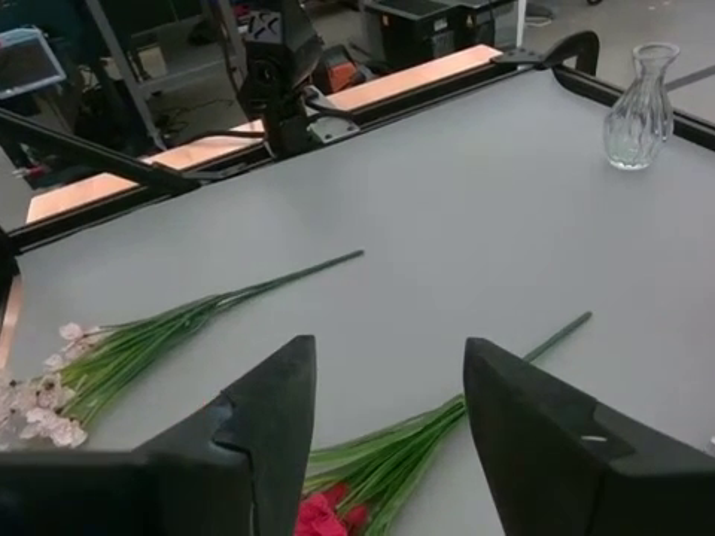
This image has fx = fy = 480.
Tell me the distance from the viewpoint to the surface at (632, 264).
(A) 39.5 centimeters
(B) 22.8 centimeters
(A)

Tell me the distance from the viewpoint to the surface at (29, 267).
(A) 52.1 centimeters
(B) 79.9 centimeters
(A)

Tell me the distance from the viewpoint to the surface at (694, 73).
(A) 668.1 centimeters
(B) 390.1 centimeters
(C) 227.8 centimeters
(C)

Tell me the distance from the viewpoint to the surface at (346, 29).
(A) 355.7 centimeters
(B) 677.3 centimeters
(A)

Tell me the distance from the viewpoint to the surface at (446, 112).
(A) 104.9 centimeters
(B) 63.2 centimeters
(B)

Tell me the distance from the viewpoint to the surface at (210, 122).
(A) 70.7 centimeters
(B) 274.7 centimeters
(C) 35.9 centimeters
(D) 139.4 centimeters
(B)

